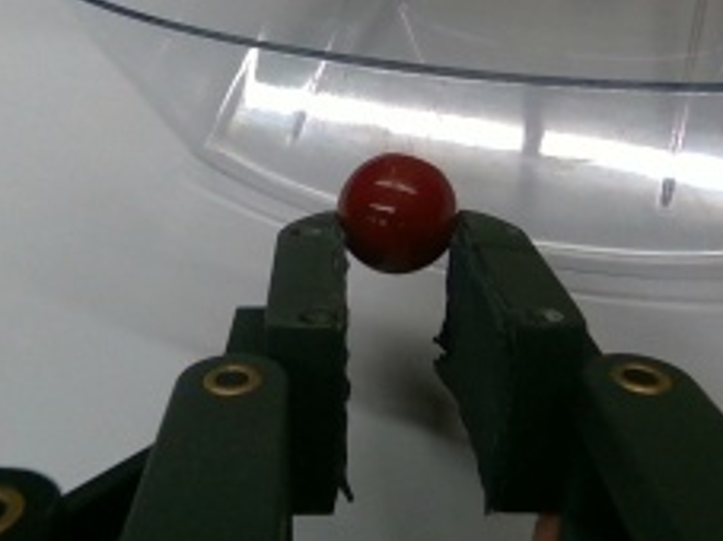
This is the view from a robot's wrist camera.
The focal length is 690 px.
Does the small red ball knob appear deeper in the image than the surface at (11, 316)? Write 1 for yes and 0 for no. -> 0
What's the distance from my viewpoint to the surface at (670, 116)? -> ~13.9 cm
Measure the surface at (437, 109) to the surface at (562, 402), straight line. -> ~9.1 cm
